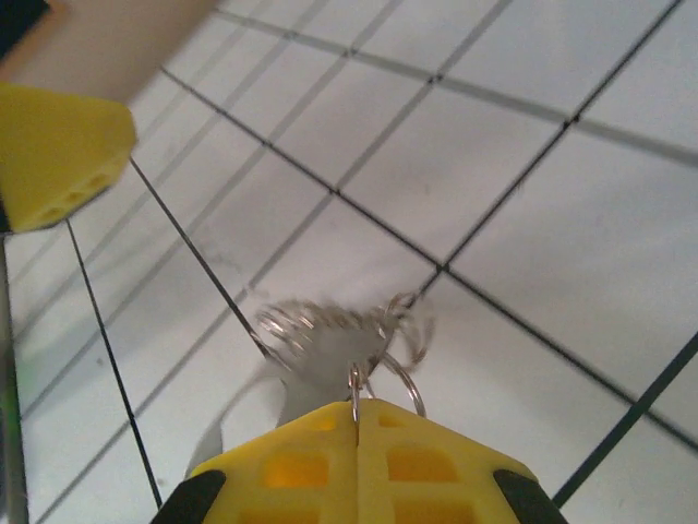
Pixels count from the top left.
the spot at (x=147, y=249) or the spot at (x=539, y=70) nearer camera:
The spot at (x=539, y=70)
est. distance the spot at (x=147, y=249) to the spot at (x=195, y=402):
16.5 cm
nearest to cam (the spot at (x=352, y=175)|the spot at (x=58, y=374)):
The spot at (x=352, y=175)
